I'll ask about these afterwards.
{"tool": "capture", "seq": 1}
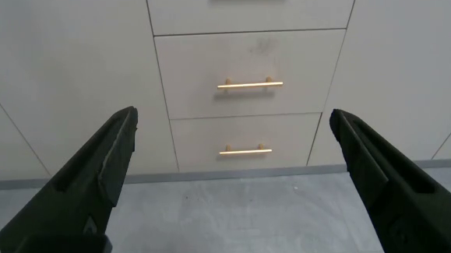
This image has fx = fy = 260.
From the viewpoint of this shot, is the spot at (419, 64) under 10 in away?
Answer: No
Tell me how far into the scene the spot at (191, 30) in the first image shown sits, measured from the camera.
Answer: 22.2 in
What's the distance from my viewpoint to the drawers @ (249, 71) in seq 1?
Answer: 25.6 in
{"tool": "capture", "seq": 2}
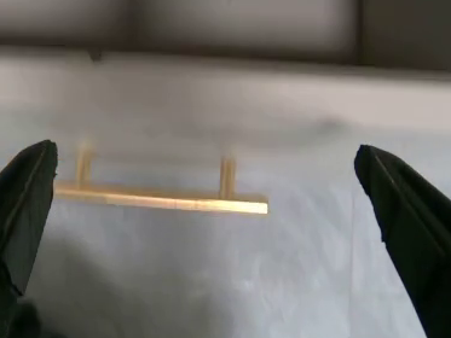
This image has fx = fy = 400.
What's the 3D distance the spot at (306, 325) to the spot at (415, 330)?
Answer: 6.9 in
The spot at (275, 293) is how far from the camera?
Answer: 26.8 in
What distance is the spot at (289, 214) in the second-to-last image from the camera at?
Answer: 31.1 in
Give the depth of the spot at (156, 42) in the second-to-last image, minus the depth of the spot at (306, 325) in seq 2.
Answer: -4.0 in
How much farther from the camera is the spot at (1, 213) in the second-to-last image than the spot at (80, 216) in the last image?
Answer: 5.4 in
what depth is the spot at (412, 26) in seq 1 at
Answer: 23.8 in
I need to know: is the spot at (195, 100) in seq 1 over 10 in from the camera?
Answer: Yes
